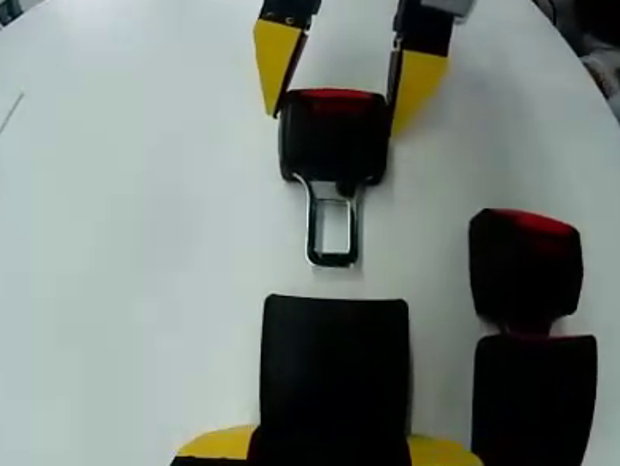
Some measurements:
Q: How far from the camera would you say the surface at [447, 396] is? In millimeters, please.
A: 121 mm
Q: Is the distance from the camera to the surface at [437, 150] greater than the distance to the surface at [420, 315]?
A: yes
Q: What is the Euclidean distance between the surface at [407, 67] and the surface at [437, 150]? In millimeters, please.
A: 51 mm
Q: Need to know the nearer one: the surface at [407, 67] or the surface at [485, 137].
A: the surface at [407, 67]
